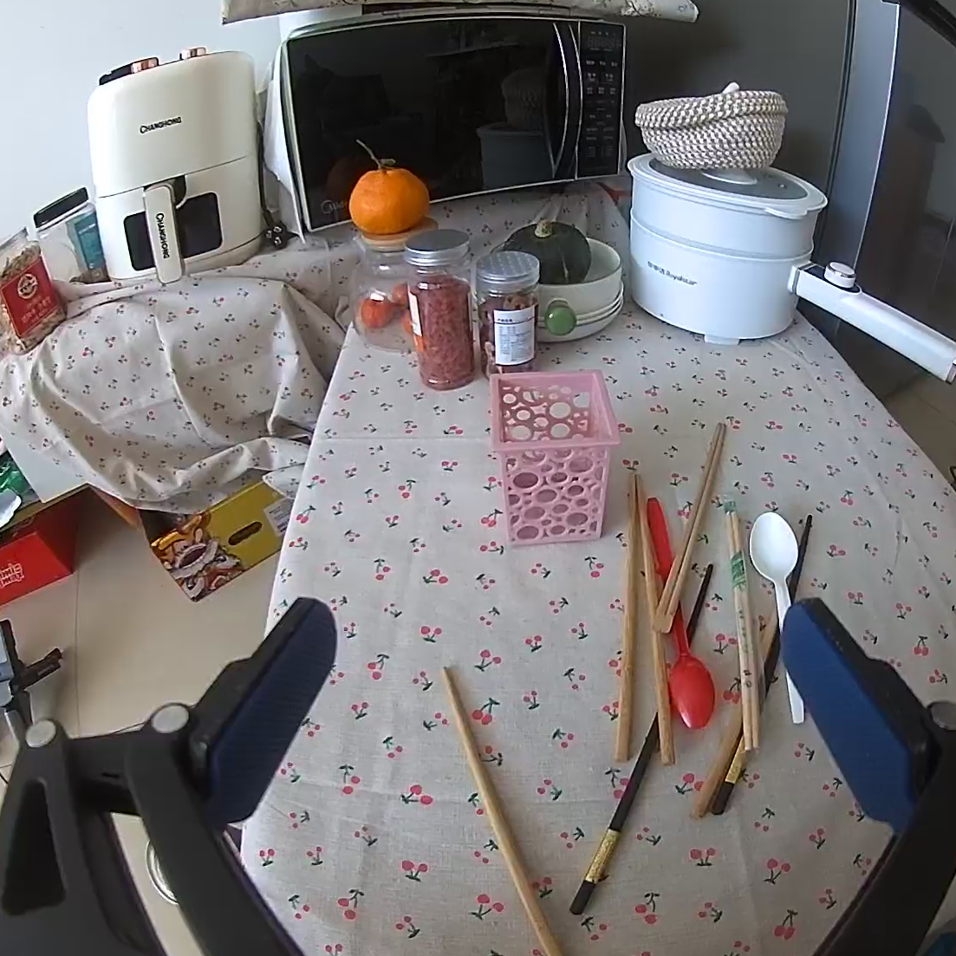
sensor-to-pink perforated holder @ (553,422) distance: 39 centimetres
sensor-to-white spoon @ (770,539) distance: 37 centimetres
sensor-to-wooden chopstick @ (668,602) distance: 33 centimetres
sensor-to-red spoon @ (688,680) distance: 28 centimetres
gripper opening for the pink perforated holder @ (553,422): 7 centimetres
